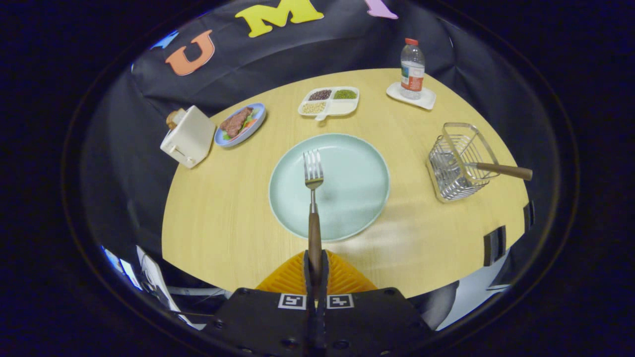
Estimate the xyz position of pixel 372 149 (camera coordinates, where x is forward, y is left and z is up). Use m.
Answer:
(0.258, -0.086, 0.064)

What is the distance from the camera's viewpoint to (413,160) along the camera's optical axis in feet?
0.846

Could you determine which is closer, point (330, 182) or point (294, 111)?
point (330, 182)

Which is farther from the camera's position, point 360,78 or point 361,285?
point 360,78

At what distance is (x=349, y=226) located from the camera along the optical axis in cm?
22.1

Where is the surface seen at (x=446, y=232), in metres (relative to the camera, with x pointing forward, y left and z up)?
(0.181, -0.196, -0.090)

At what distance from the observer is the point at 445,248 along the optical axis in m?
0.168

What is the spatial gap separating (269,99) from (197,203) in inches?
19.20

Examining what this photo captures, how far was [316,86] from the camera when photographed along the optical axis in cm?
48.5

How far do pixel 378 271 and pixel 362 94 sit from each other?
492mm

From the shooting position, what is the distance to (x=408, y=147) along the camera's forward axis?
274mm

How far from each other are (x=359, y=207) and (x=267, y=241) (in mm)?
166

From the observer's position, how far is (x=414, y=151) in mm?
266

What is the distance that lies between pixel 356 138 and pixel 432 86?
1.508 feet

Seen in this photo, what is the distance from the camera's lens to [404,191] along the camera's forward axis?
0.774ft

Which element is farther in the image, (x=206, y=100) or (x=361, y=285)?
(x=206, y=100)

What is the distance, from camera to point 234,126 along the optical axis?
410mm

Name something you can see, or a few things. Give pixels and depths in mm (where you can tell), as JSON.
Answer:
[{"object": "pale green round plate", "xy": [347, 198], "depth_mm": 249}, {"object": "steel fork", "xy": [313, 198]}, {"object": "wooden table", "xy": [218, 218], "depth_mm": 290}]
